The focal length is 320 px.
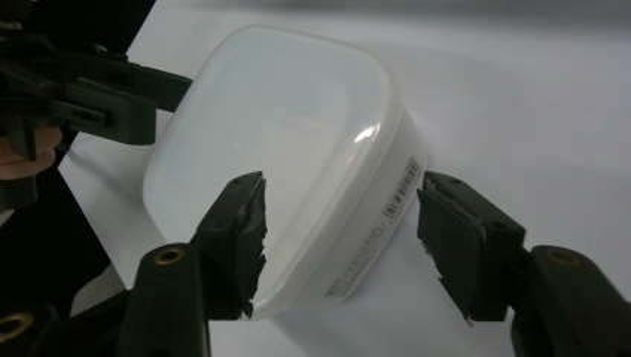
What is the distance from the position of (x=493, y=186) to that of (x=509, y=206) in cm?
1.1

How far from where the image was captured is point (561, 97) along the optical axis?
139 millimetres

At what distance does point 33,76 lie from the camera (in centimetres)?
15.8

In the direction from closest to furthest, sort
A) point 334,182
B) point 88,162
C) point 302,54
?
point 334,182
point 302,54
point 88,162

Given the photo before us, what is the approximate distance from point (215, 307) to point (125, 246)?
0.261 meters

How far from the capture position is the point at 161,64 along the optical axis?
0.367 meters

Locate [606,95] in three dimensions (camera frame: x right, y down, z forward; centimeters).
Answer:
(11.8, -3.3, 13.0)

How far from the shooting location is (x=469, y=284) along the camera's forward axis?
0.239 ft

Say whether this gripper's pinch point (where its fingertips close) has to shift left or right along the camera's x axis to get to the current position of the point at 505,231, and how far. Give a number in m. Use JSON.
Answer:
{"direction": "right", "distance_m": 0.030}

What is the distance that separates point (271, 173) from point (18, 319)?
8.6cm

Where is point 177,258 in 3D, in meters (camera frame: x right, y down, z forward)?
(-0.029, 0.017, 0.068)

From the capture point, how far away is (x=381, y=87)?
0.372ft

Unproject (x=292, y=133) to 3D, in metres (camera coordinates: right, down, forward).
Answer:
(-0.009, -0.018, 0.129)

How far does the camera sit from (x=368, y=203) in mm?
126

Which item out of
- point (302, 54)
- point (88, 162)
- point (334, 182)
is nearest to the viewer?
point (334, 182)

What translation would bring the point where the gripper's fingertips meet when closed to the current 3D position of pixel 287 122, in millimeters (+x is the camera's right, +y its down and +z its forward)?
(-20, -29, 20)

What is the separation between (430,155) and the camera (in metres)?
0.163

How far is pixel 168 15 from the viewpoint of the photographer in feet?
1.332

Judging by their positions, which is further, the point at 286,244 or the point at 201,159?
the point at 201,159

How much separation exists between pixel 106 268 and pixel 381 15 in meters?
1.510

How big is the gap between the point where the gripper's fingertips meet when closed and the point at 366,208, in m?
0.020

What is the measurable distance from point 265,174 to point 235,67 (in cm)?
6.6

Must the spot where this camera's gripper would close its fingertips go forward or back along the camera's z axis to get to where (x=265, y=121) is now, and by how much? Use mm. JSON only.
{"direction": "forward", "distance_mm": 27}

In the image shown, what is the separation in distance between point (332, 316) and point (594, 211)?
4.74 inches

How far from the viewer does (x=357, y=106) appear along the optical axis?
0.117 meters

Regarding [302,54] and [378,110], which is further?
[302,54]

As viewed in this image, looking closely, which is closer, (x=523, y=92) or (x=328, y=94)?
(x=328, y=94)
